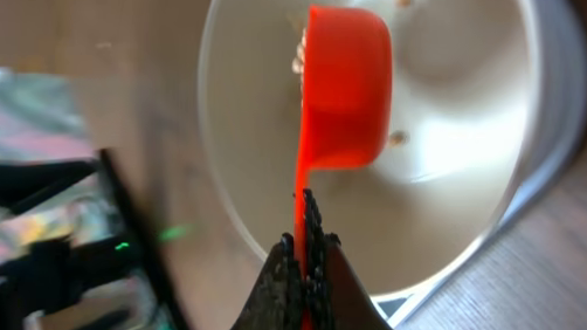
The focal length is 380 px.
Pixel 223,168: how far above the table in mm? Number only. 99
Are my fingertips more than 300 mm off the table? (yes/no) no
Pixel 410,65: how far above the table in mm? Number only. 35
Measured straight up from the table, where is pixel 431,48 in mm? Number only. 35
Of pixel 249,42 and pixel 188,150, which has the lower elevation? pixel 188,150
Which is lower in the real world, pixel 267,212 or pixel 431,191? pixel 431,191
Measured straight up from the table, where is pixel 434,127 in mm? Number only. 36
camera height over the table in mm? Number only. 212
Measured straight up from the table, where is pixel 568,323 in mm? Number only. 0
